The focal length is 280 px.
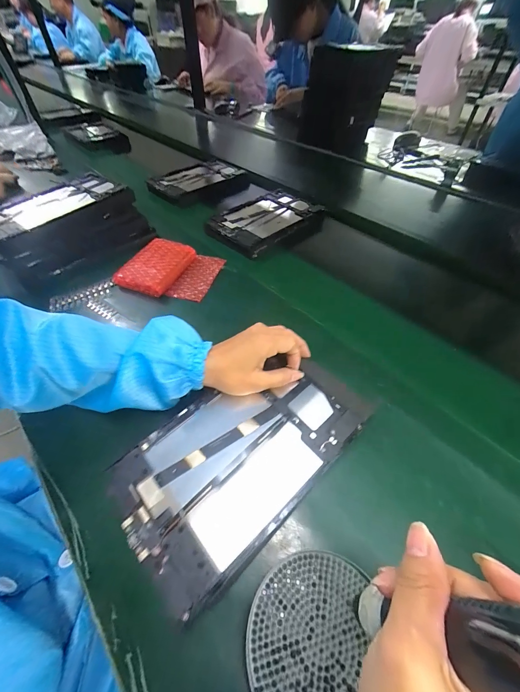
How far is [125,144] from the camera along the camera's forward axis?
1.000m

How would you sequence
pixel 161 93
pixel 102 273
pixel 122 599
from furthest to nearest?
1. pixel 161 93
2. pixel 102 273
3. pixel 122 599

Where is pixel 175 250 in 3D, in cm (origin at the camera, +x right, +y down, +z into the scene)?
(-15.1, -17.1, 50.3)

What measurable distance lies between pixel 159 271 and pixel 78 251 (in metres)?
0.259

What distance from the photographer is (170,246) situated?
50.7 centimetres

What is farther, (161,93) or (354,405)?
(161,93)

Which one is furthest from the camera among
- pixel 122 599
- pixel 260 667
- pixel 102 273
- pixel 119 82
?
pixel 119 82

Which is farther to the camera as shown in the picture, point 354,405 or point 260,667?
point 354,405

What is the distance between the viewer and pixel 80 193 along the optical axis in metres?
0.532

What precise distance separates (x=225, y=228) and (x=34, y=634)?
583 mm

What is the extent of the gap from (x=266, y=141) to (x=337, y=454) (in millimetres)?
1221

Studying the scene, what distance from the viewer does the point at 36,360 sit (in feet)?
0.898

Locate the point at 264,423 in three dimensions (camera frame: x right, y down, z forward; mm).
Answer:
(5, 84, 305)

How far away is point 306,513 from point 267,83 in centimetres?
195.7

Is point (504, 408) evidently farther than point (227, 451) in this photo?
Yes

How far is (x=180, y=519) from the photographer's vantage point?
0.248 m

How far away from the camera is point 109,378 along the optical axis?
1.013ft

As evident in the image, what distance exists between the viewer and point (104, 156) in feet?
3.044

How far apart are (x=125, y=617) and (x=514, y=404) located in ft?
1.533

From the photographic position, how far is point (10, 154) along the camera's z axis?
2.827 ft

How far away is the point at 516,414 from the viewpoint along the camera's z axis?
1.120 ft

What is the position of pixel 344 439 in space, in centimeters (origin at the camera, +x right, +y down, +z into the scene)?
(8.9, 9.8, 29.4)

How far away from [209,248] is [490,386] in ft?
1.783
